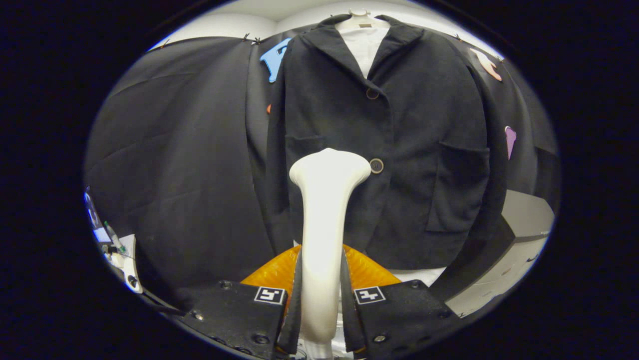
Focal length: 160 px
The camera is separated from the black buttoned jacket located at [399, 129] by 0.21 meters.
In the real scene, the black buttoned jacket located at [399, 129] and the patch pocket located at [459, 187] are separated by 0.14 meters, point to point.
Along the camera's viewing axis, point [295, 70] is 0.24 meters out.
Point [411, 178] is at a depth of 0.21 meters.
